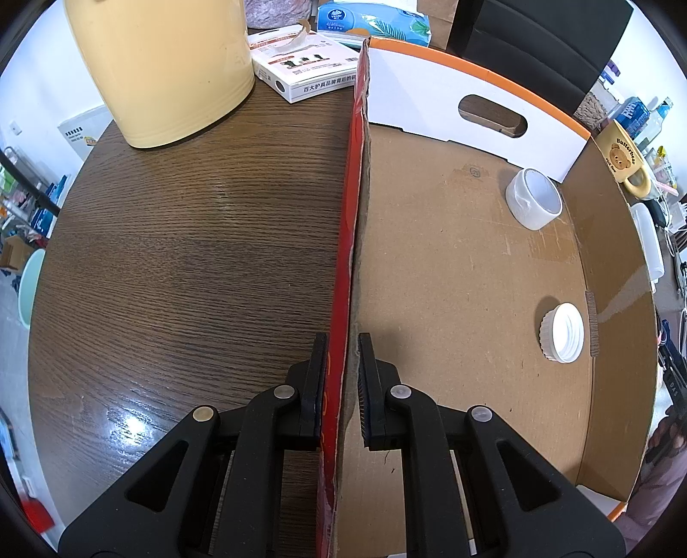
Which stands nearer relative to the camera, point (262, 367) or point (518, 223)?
point (262, 367)

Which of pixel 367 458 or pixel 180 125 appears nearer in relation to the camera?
pixel 367 458

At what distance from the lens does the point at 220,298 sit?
13.3cm

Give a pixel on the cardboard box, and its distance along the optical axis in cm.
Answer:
(348,257), 7.6 cm

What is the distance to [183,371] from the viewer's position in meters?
0.12

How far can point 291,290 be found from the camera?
138mm

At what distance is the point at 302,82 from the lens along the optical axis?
17.0cm

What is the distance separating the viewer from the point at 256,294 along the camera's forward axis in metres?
0.14

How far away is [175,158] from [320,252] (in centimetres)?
13.8

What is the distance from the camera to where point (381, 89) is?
0.15 meters

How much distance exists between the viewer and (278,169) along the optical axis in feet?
0.53

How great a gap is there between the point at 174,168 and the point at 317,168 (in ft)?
0.35

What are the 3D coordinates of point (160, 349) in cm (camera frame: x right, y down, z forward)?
(-10.1, 4.3, 12.0)

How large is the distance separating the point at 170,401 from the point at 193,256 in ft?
0.28

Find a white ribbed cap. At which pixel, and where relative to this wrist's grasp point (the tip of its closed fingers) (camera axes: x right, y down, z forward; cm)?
[563, 333], offset (14.9, 0.6, 0.0)

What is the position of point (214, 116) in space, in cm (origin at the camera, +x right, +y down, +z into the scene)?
(-10.1, -12.3, 16.7)

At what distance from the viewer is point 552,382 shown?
132mm

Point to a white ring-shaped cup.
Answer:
[533, 204]

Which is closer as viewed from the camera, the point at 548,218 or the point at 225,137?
the point at 548,218

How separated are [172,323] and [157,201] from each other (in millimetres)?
87
